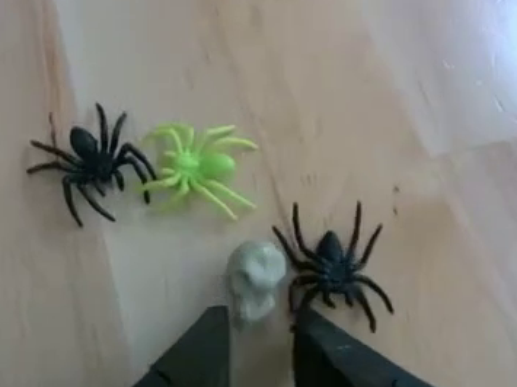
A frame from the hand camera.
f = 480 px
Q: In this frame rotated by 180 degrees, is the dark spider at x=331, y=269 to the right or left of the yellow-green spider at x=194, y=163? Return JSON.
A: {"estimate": "left"}
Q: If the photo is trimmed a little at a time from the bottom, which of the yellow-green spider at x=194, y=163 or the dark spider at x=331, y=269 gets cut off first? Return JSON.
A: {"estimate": "the dark spider"}
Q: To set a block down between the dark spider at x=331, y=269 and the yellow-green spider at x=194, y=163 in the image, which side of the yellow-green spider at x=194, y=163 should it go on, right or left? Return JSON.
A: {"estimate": "right"}
